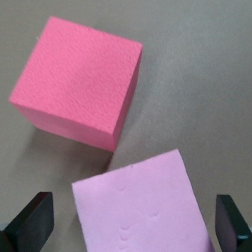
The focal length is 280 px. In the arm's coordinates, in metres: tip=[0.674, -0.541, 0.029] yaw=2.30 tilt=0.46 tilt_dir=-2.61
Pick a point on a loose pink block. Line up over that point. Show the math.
Loose pink block: pixel (143, 218)
Where the gripper would land: (135, 208)
Gap right in the picture ≈ 0.003 m
Gap up in the picture ≈ -0.005 m
Picture right, in the arm's axes = (cos(yaw), sin(yaw)) = (cos(2.30), sin(2.30)) = (-0.666, 0.746)
Picture up, in the arm's axes = (-sin(yaw), cos(yaw)) = (-0.746, -0.666)
Move = gap right × picture right + gap up × picture up = 0.003 × (-0.666, 0.746) + (-0.005) × (-0.746, -0.666) = (0.002, 0.006) m
New position = tip + move = (0.674, -0.541) + (0.002, 0.006) = (0.676, -0.535) m
Length of the move = √(0.002² + 0.006²) = 0.006 m
Lined up already (within 0.02 m)? 0.006 < 0.02, so yes
